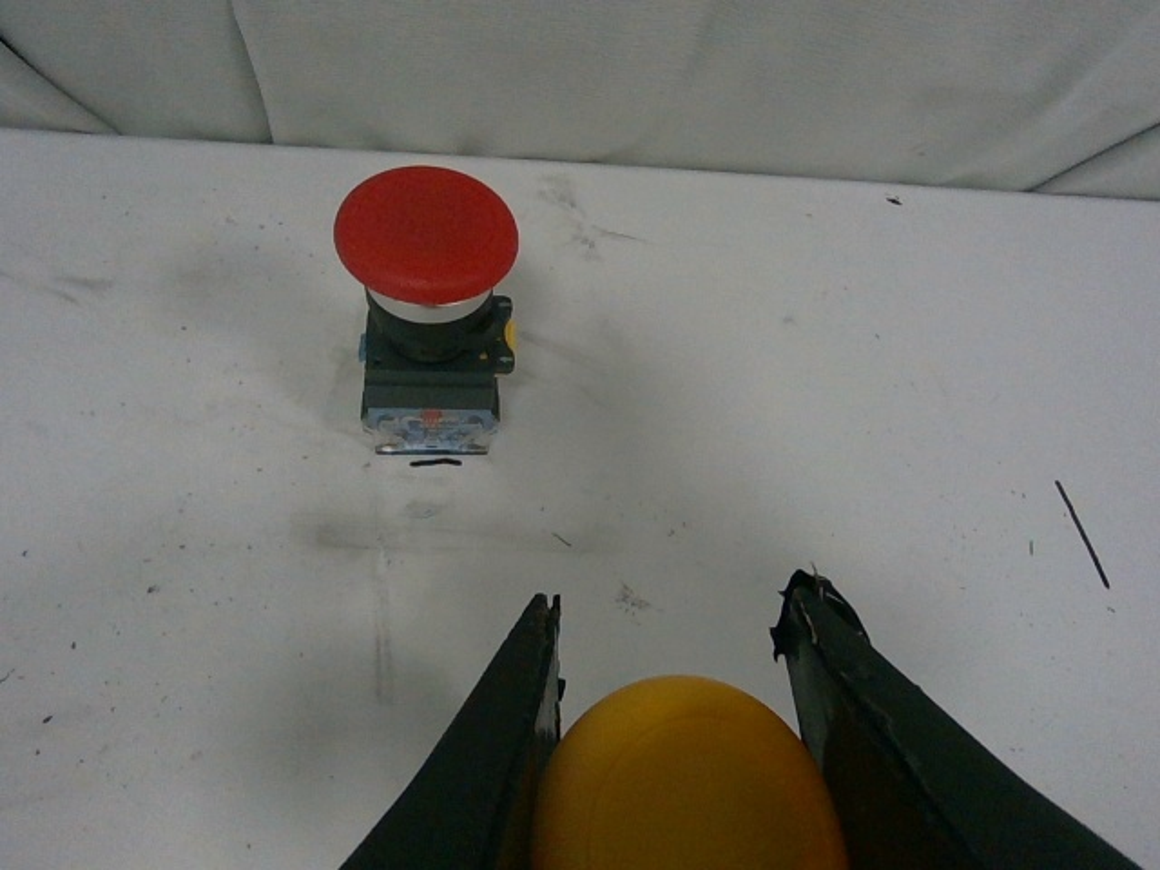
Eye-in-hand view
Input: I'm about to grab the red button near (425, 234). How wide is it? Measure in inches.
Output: 1.5 in
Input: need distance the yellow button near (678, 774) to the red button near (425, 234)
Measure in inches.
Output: 4.6 in
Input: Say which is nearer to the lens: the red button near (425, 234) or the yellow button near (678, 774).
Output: the yellow button
